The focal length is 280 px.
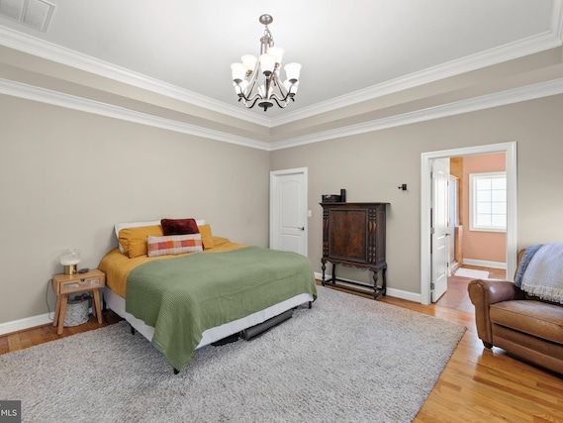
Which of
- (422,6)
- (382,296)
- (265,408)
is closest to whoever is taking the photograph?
(265,408)

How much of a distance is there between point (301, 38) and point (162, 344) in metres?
2.92

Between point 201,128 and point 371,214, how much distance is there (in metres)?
2.98

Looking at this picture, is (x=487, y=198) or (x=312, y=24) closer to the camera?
(x=312, y=24)

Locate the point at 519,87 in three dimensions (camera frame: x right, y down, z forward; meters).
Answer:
(2.55, -1.33, 3.12)

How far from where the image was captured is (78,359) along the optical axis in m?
2.37

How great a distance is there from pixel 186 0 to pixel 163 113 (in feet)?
6.14

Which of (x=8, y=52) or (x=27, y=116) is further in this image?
(x=27, y=116)

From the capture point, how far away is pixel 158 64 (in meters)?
3.03

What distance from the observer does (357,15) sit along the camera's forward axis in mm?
2336

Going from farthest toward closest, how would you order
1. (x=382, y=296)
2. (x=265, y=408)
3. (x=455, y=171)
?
1. (x=455, y=171)
2. (x=382, y=296)
3. (x=265, y=408)

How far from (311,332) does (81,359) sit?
84.6 inches

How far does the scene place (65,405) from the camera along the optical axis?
1.82 metres

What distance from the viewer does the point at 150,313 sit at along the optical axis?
90.3 inches

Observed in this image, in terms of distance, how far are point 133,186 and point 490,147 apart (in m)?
4.52

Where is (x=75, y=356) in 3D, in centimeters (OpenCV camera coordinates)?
(-185, 129, 241)

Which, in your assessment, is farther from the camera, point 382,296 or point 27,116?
point 382,296

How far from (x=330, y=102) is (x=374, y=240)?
2.10 meters

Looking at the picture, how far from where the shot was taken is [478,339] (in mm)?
2911

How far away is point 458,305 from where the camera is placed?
12.8 feet

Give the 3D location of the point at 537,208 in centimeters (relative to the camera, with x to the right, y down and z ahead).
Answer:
(272, -3, 310)

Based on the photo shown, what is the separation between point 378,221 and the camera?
13.4 feet

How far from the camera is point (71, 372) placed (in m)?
2.17
